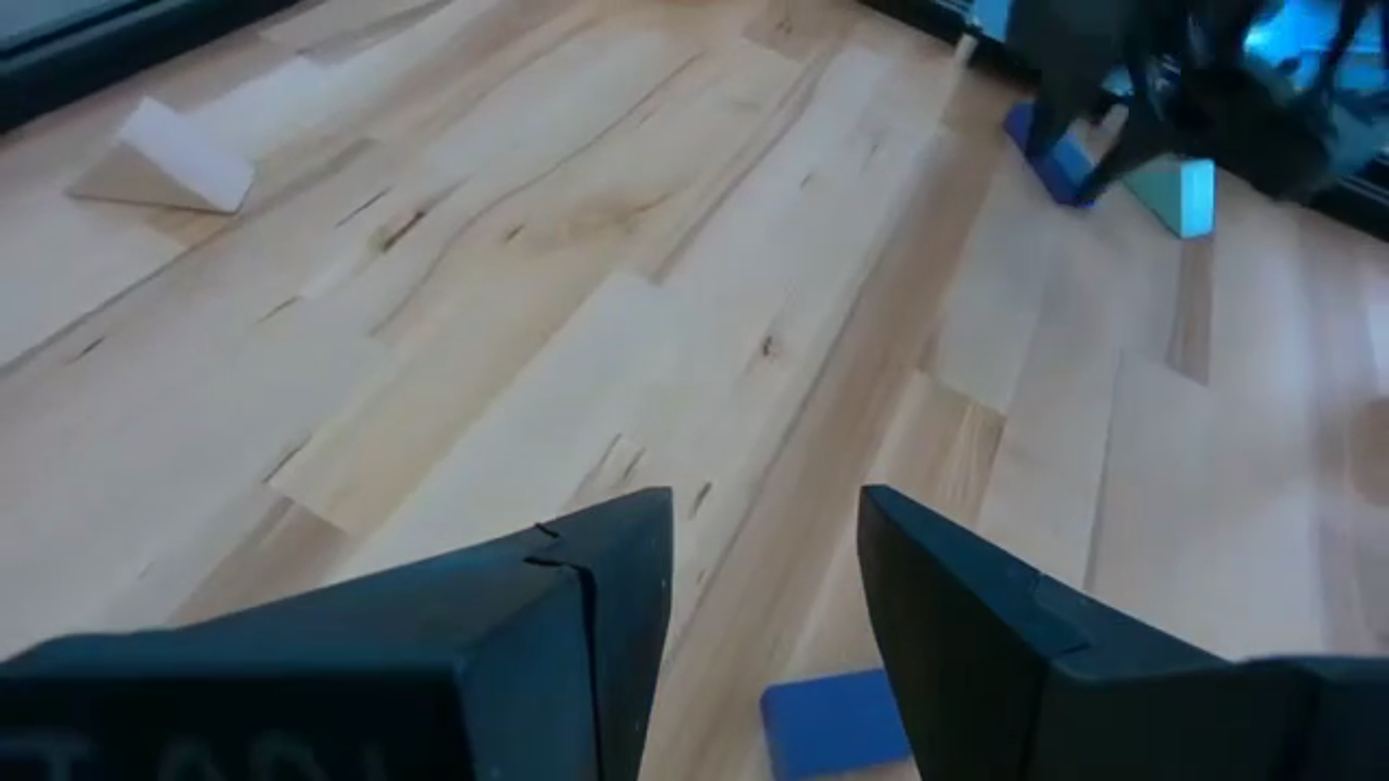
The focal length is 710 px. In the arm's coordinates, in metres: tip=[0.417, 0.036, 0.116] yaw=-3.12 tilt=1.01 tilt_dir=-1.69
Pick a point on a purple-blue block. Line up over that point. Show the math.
Purple-blue block: at (832, 723)
Spot straight below the gripper: (644, 710)
Offset right in the picture ≈ 0.054 m
Offset up in the picture ≈ -0.003 m
Picture right, in the arm's axes = (cos(yaw), sin(yaw)) = (cos(-3.12), sin(-3.12)) = (-1.000, -0.022)
Picture up, in the arm's axes = (-sin(yaw), cos(yaw)) = (0.022, -1.000)
Move = offset right × picture right + offset up × picture up = 0.054 × (-1.000, -0.022) + (-0.003) × (0.022, -1.000) = (-0.054, 0.002) m
Target = tip + move = (0.417, 0.036) + (-0.054, 0.002) = (0.363, 0.038) m
Distance to move = √((-0.054)² + 0.002²) = 0.054 m
Lined up already (within 0.02 m)? 0.054 ≥ 0.02, so no
